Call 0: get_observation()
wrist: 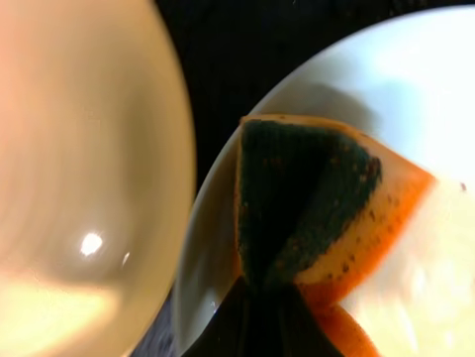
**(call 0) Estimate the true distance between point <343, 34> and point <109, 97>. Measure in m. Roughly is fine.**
about 0.08 m

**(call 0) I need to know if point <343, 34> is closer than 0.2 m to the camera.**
yep

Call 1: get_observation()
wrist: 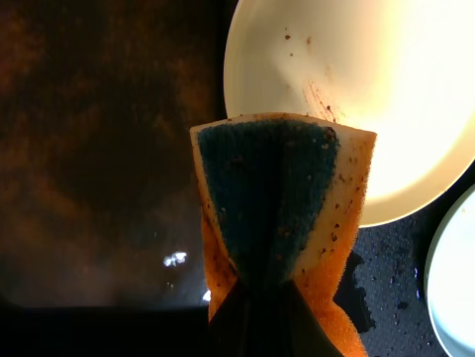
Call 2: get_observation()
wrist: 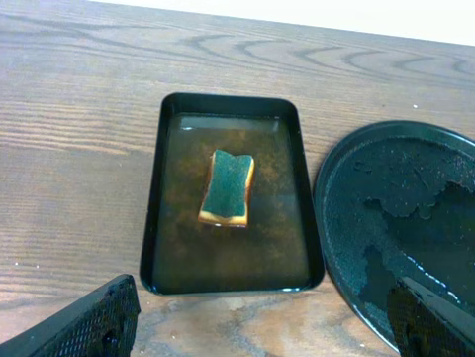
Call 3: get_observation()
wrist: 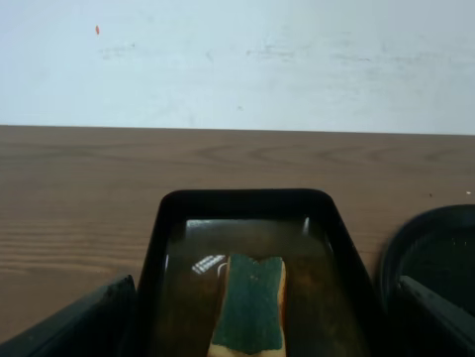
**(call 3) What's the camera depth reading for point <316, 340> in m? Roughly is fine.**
about 0.25 m

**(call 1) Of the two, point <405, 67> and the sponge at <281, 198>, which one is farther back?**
point <405, 67>

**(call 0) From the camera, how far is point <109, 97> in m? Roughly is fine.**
about 0.11 m

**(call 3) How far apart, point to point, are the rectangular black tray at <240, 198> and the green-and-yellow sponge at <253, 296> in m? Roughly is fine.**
about 0.13 m

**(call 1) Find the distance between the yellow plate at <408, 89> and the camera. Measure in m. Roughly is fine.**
about 0.21 m

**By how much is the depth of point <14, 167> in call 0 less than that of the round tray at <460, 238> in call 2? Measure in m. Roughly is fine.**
0.28 m

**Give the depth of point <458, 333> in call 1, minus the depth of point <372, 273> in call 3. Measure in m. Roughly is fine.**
-0.07 m

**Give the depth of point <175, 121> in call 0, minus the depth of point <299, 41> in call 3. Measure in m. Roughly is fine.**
-0.40 m

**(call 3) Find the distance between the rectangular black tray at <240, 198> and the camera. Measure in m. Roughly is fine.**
about 0.36 m

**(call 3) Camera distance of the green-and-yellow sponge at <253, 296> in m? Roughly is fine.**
about 0.26 m

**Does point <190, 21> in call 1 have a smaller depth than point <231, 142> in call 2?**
yep

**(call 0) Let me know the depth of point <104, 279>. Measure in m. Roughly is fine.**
about 0.12 m

